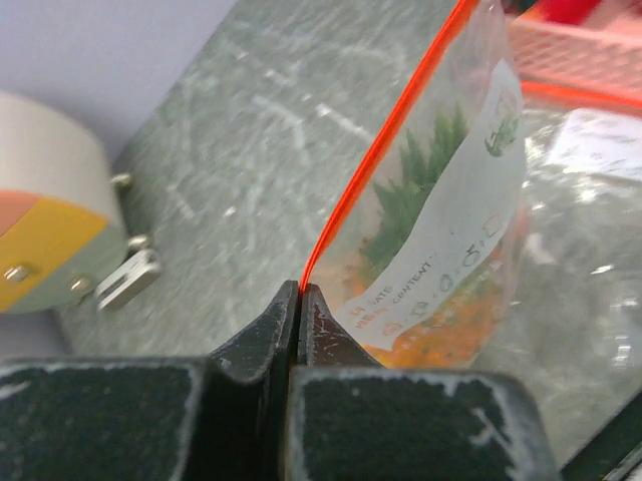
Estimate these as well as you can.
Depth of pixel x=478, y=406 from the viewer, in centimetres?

Looks like 3.2 cm.

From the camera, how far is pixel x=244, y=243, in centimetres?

Looks like 49.5 cm.

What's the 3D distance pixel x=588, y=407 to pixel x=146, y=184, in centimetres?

The distance is about 60.7 cm.

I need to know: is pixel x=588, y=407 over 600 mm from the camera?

No.

